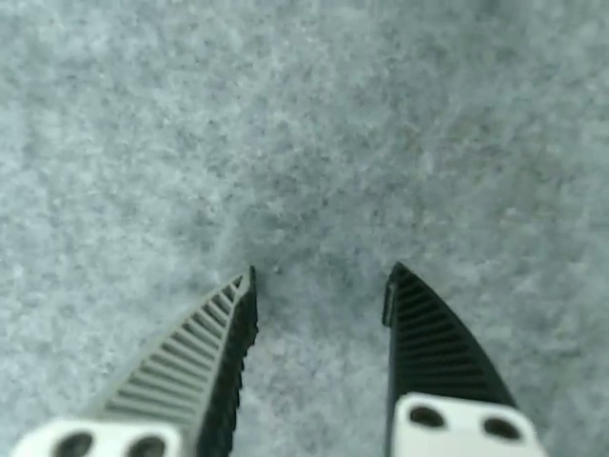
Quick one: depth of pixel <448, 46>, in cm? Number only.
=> 10.1
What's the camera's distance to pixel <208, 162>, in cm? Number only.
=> 10.7
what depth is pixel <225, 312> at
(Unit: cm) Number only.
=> 10.4
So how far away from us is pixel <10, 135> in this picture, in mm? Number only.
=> 104
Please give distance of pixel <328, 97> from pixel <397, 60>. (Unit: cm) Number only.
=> 1.8
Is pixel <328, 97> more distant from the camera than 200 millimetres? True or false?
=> false
